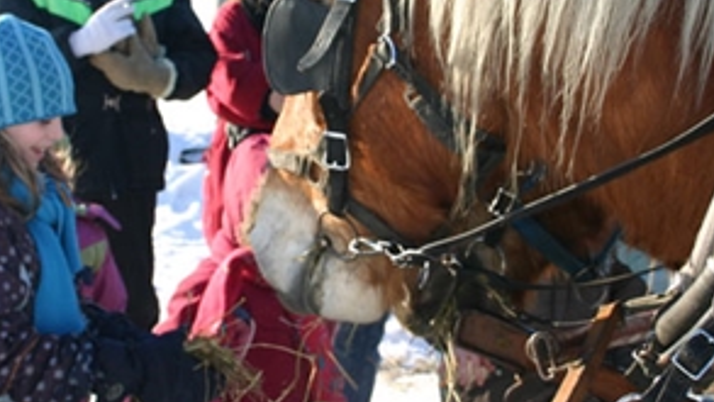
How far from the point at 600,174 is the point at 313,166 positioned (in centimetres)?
49

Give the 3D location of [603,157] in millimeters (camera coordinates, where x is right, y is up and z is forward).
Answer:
(333, 60, 1750)

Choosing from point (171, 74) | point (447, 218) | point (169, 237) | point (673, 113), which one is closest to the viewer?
point (673, 113)

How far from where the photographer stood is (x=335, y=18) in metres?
1.87

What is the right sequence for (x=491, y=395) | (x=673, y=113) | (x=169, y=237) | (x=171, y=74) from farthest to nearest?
1. (x=169, y=237)
2. (x=171, y=74)
3. (x=491, y=395)
4. (x=673, y=113)

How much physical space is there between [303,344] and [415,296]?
2.96 ft

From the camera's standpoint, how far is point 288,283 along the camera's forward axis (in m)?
2.09

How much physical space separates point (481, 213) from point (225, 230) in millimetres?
1416

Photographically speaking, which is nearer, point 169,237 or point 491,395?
point 491,395

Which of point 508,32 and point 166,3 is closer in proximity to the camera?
point 508,32

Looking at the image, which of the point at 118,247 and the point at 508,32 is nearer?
the point at 508,32

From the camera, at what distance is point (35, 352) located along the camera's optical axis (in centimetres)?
250

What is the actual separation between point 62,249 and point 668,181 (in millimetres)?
1481

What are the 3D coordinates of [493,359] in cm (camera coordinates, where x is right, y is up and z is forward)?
(24, -27, 226)

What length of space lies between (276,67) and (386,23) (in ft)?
0.66

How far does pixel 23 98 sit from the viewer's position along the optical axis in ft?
8.64

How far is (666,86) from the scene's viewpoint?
1684 millimetres

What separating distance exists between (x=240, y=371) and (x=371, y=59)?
3.45 ft

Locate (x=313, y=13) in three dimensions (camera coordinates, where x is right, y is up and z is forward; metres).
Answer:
(-0.07, 0.28, 1.92)

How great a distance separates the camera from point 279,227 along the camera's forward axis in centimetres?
209

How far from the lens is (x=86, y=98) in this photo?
13.9 feet

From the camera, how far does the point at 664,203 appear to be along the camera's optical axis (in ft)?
5.74

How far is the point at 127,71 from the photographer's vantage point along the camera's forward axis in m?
4.12
